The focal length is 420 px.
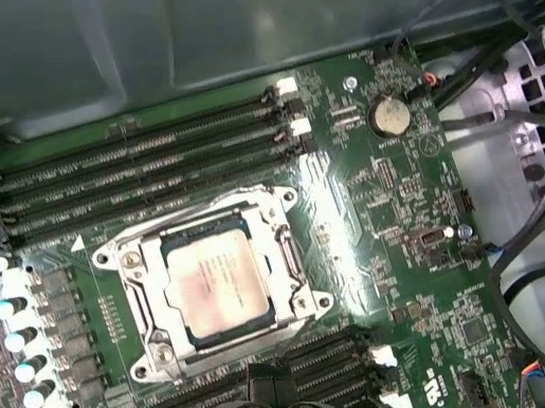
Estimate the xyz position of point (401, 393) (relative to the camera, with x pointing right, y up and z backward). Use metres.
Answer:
(0.066, -0.098, -0.216)

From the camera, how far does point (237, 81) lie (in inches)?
8.31

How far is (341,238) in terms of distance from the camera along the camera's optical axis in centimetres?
21.7

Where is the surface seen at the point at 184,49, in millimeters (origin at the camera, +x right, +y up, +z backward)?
(-34, 60, -163)

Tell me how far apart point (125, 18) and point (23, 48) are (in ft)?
0.108

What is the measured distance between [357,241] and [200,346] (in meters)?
0.094

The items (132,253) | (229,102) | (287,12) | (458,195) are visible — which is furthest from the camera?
(458,195)

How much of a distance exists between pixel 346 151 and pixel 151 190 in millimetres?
101

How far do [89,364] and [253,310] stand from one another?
77 mm

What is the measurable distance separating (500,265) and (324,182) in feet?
0.315

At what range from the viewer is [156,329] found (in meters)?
0.189

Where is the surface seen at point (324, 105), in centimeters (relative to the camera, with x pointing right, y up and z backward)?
(2.7, 5.1, -22.2)

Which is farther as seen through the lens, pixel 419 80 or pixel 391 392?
pixel 419 80

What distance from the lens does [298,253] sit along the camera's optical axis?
0.210 m

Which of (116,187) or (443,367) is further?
(443,367)

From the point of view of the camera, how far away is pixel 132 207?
0.194m

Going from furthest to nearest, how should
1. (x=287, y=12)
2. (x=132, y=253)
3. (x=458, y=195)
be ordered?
(x=458, y=195)
(x=132, y=253)
(x=287, y=12)

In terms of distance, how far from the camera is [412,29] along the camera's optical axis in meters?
0.228

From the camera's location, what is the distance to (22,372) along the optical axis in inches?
6.70

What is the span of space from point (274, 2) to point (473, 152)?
164 millimetres

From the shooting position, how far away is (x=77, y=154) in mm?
191

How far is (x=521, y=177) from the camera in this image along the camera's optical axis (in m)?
0.262

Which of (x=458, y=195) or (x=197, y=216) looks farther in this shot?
(x=458, y=195)
